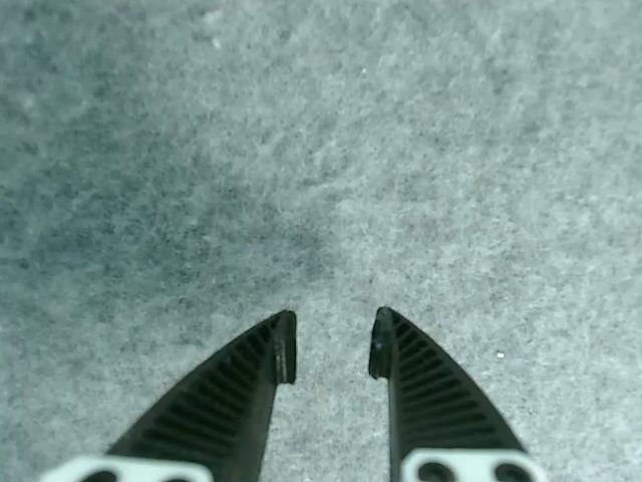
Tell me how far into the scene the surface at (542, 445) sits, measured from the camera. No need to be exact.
0.15 m.
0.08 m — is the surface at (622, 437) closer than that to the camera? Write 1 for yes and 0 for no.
0
